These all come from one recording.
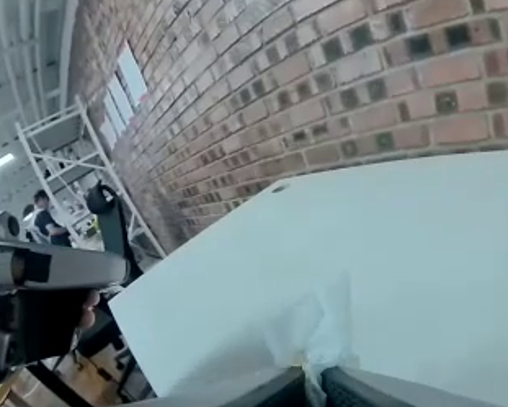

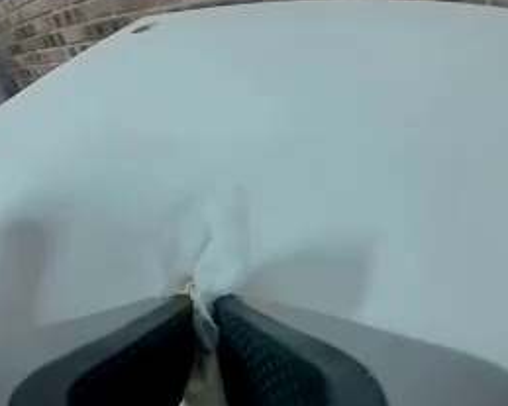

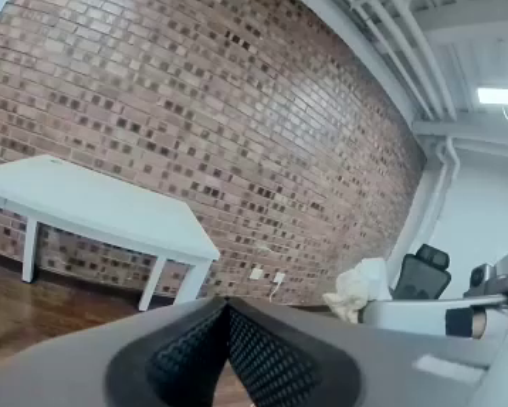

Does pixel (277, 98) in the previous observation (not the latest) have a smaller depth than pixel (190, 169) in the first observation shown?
Yep.
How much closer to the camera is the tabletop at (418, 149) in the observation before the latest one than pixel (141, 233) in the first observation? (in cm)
226.1 centimeters.
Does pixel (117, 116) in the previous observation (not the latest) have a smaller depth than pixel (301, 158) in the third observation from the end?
Yep.
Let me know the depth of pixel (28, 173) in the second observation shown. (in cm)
22.4 centimeters.
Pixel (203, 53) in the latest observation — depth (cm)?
100.6 centimeters.
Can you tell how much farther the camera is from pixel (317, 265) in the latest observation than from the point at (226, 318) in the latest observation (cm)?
188.5 centimeters.
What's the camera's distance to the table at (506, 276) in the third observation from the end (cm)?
13.0 centimeters.
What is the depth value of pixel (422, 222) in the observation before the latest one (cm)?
15.1 centimeters.
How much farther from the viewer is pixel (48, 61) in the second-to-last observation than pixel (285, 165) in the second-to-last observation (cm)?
67.8 centimeters.
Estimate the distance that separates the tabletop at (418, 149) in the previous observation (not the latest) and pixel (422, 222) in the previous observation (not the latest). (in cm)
5.6 centimeters.
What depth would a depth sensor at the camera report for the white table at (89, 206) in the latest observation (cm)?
54.4 centimeters.
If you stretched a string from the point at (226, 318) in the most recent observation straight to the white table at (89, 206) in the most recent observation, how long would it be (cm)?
66.3 centimeters.
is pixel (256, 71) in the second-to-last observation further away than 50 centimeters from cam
Nope.
